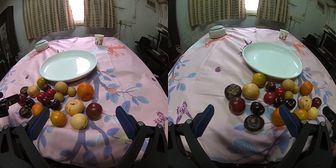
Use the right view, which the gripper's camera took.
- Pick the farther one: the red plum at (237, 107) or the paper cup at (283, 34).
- The paper cup
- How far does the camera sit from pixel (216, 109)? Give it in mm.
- About 181mm
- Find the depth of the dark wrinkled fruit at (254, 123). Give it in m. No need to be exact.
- About 0.15m
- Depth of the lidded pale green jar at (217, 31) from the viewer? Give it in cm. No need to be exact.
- About 44cm
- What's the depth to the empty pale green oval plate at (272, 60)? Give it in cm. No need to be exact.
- About 32cm
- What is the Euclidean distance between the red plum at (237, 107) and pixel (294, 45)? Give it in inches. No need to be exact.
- About 22in
